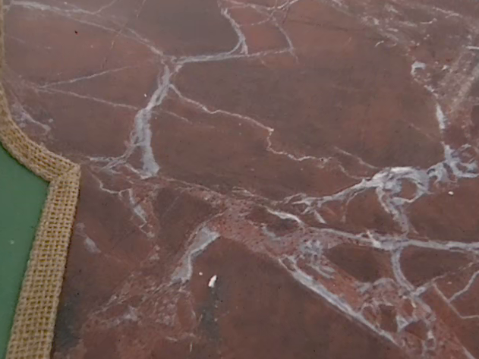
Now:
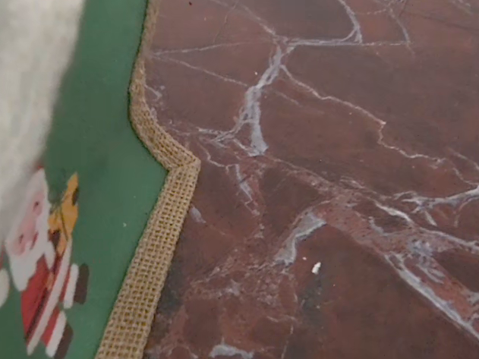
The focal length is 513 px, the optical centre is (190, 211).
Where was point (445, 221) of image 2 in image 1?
[333, 217]
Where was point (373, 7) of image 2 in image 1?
[256, 17]
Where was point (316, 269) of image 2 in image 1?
[212, 282]
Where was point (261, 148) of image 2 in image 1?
[153, 169]
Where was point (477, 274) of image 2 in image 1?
[365, 264]
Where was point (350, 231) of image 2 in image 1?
[244, 240]
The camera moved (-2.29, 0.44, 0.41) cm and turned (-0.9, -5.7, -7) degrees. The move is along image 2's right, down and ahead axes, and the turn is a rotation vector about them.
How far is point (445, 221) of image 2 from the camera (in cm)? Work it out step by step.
Same point in image 1: (333, 217)
Lens distortion: small
Without the rotation = (333, 217) rotated by (0.9, 5.7, 7) degrees = (388, 230)
Parallax in x = 388 − 445 = -57 px
Pixels from centre = 388 − 190 = 198 px
Depth = (focal length × move right − pixels from centre × move ahead) / parallax = (513 × (-2.29) − 198 × 0.41) / (-57) = (-1174.77 − 81.18) / (-57) = -1255.95 / (-57) = 22.0 cm
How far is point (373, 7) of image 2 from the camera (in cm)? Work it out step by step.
Same point in image 1: (256, 17)
Lens distortion: small, but non-square pixels can throw off triangulation
Estimated depth ≈ 30.7 cm
